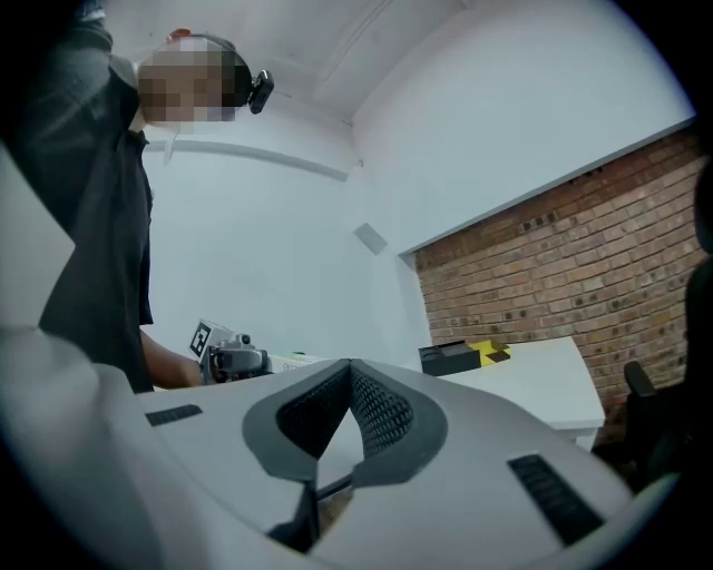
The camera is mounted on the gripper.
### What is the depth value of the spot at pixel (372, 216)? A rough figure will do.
approx. 44 in

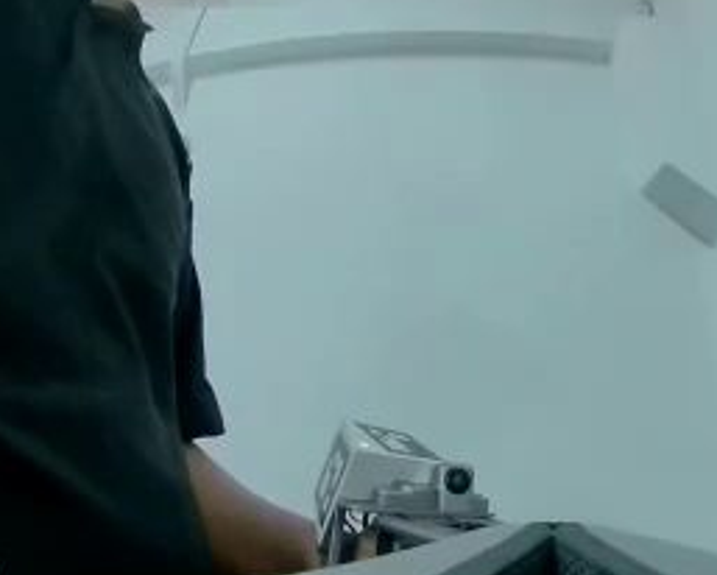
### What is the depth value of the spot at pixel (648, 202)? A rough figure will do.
approx. 34 in

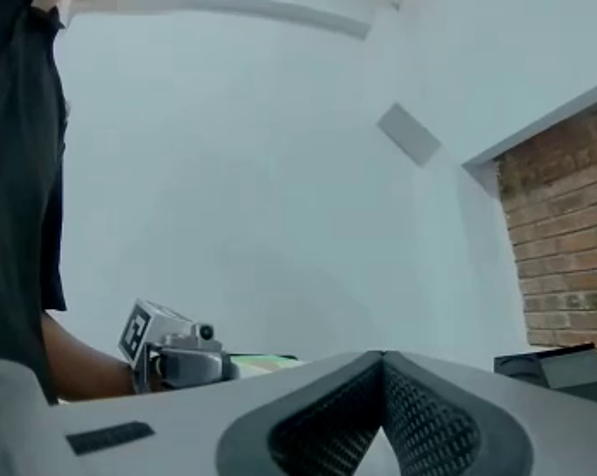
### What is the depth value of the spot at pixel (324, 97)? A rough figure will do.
approx. 35 in

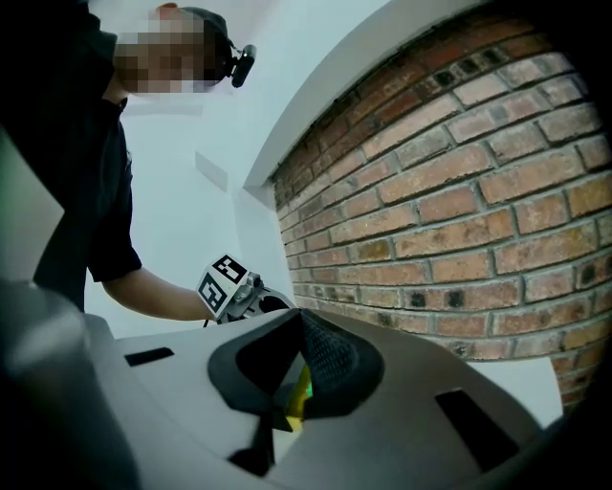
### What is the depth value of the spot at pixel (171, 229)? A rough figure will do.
approx. 22 in

